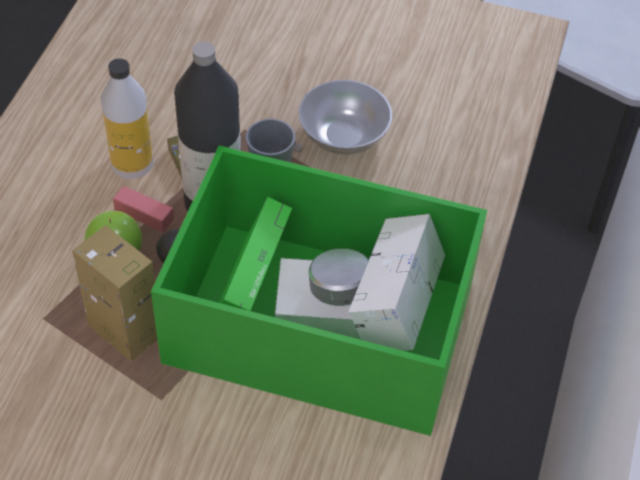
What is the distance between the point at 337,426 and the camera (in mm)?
1645

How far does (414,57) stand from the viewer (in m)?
2.080

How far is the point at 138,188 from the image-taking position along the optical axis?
1.888 meters

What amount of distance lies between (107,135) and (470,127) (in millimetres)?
575

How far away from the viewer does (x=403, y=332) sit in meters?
1.561

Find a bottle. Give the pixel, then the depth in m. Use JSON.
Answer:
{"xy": [126, 123], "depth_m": 1.802}

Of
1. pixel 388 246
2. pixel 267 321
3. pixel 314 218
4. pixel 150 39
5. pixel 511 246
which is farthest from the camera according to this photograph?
pixel 511 246

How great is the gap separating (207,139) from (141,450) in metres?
0.429

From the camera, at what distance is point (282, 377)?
5.353 feet

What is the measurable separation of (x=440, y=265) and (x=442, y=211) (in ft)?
0.250

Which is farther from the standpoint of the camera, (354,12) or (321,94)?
(354,12)

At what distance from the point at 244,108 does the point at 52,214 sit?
0.359 m

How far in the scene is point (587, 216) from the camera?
2.982 m

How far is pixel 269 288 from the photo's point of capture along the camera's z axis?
1775mm

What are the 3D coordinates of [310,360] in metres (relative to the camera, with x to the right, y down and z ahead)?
(-0.012, 0.154, 1.579)

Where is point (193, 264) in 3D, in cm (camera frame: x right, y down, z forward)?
(-17.4, 3.4, 170.3)

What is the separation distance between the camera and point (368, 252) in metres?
1.791

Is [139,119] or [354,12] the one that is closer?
[139,119]
